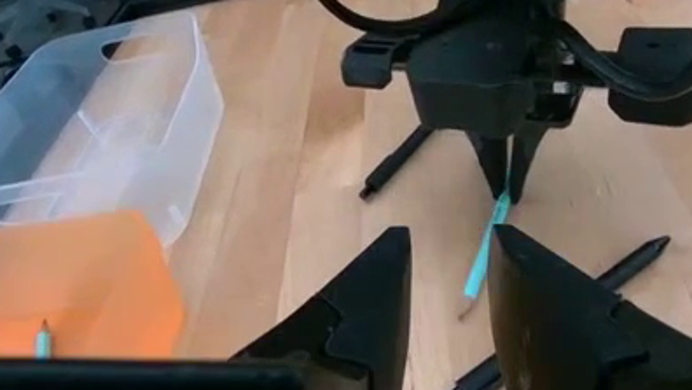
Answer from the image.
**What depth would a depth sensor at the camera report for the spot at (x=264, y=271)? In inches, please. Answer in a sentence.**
It's about 13.7 inches away.

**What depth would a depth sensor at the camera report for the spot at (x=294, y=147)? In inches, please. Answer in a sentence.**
It's about 16.9 inches away.

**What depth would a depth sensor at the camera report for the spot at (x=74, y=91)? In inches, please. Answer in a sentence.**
It's about 20.6 inches away.

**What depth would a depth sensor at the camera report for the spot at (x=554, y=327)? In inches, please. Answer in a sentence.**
It's about 2.8 inches away.

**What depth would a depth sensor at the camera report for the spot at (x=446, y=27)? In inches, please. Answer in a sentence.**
It's about 10.0 inches away.

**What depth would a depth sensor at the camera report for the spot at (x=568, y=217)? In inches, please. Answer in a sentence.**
It's about 12.3 inches away.

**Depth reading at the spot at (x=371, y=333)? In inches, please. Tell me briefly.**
2.6 inches.

